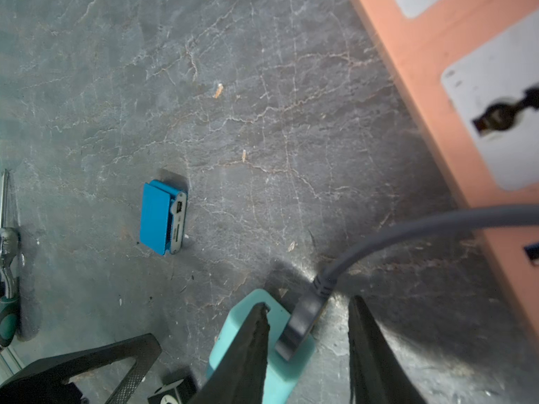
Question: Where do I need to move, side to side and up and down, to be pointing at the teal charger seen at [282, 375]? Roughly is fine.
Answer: 1 centimeter to the left and 2 centimeters down to line up with the teal charger seen at [282, 375].

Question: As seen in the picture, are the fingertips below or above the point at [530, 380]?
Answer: The fingertips appear above the point at [530, 380] in the picture.

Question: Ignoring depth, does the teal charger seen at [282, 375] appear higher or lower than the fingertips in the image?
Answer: The teal charger seen at [282, 375] is lower in the image.

